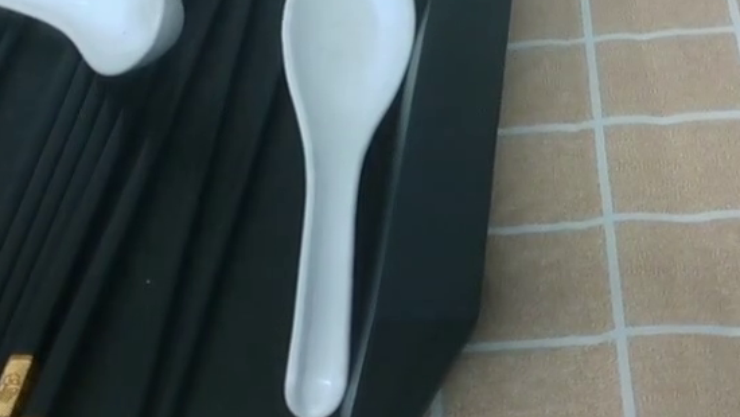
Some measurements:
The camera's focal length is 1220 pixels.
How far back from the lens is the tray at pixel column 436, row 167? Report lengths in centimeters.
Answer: 33.7
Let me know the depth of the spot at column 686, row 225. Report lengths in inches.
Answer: 13.7
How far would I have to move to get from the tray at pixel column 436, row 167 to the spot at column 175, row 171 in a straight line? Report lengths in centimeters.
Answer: 10.3
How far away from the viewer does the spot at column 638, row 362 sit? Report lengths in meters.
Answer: 0.320
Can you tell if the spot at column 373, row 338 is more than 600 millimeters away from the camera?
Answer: No.
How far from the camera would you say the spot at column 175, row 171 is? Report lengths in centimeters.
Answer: 40.1
